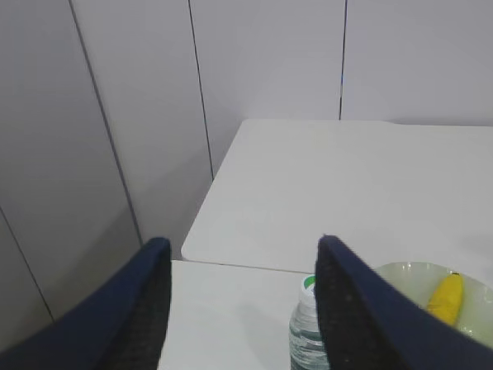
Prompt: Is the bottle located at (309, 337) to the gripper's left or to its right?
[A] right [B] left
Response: A

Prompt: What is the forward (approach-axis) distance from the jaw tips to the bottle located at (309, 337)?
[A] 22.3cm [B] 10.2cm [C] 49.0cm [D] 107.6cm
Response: A

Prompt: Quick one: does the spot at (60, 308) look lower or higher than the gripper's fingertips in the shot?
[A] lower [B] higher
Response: A

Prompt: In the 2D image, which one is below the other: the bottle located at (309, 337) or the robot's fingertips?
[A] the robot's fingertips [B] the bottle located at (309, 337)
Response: B

